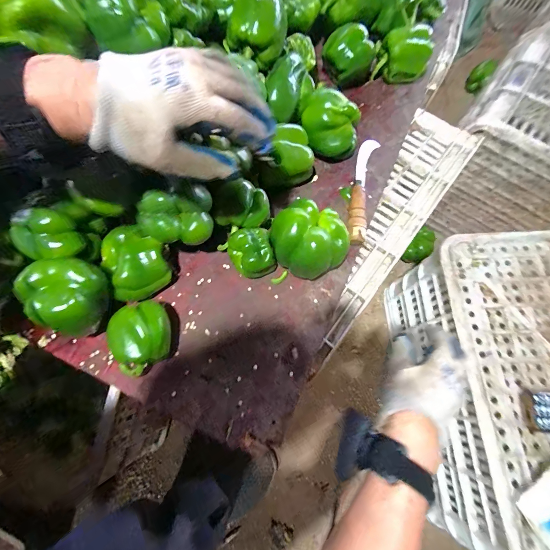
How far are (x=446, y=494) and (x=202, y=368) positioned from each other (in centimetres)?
50.0

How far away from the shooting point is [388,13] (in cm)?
47.9

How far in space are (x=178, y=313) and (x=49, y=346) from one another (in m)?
0.166

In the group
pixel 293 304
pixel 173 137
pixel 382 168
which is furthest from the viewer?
pixel 382 168

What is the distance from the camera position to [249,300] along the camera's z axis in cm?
41.3

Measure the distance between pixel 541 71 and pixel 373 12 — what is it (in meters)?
0.337

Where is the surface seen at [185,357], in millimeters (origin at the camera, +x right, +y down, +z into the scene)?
(-112, 104, 387)

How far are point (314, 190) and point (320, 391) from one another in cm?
46.9

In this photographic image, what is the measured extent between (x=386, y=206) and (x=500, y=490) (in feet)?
1.377

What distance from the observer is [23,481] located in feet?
1.532

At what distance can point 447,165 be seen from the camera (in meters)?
0.500

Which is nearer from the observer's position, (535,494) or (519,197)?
(535,494)

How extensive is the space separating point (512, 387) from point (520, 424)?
5.0 centimetres

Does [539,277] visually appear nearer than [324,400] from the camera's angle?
Yes

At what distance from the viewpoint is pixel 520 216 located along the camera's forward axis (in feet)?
2.104

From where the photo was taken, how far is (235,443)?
13.99 inches

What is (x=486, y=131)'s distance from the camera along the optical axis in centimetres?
54.3

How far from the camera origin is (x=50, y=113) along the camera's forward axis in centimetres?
21.7

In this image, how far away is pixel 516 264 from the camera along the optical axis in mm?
520

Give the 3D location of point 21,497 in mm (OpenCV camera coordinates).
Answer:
(-378, 332, 459)

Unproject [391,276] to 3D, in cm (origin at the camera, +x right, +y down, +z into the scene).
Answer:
(30.2, 0.4, 79.8)

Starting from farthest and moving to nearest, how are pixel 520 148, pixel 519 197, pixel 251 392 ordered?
pixel 519 197 → pixel 520 148 → pixel 251 392

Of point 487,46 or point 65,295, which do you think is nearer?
point 65,295
